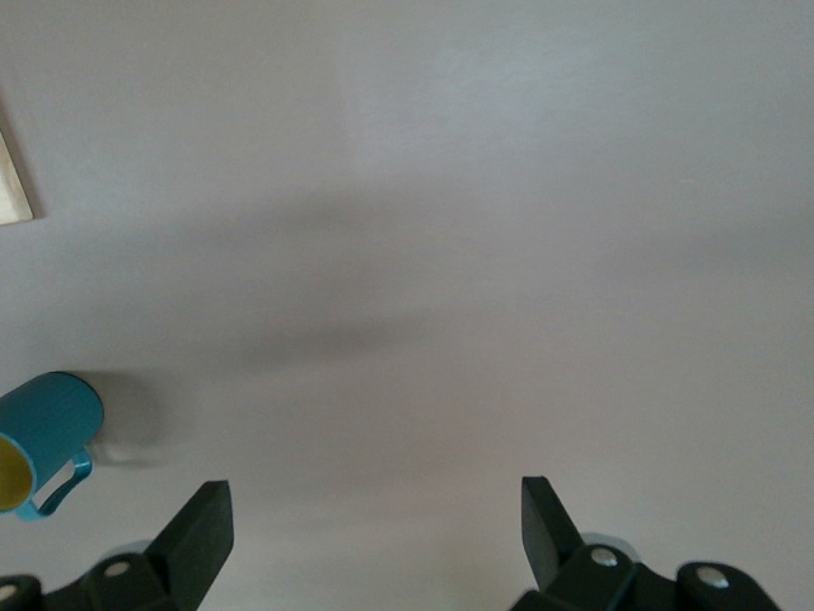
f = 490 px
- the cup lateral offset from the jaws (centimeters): left 29
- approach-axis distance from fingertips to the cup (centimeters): 24
